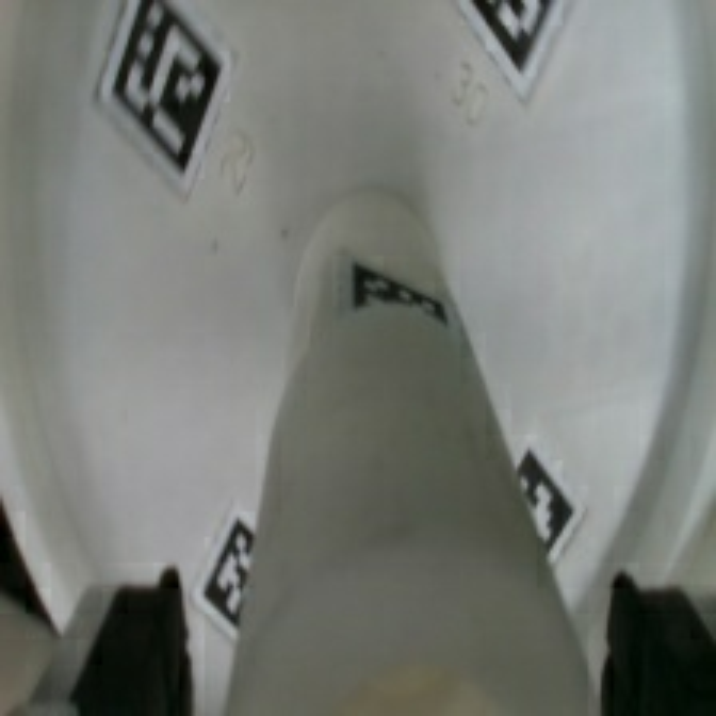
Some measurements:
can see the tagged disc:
yes
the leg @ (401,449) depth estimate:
7.4 centimeters
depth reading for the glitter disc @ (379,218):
not in view
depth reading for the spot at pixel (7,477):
13.3 centimeters
